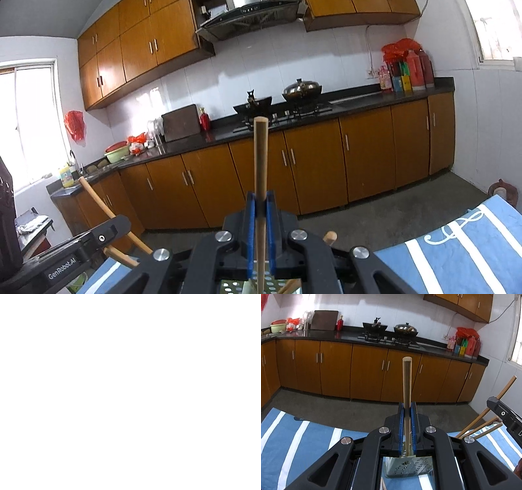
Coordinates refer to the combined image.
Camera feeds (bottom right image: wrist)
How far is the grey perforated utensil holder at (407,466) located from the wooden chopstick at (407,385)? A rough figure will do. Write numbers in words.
nine inches
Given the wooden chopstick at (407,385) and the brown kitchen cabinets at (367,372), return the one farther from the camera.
the brown kitchen cabinets
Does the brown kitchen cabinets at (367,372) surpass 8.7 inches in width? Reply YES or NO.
YES
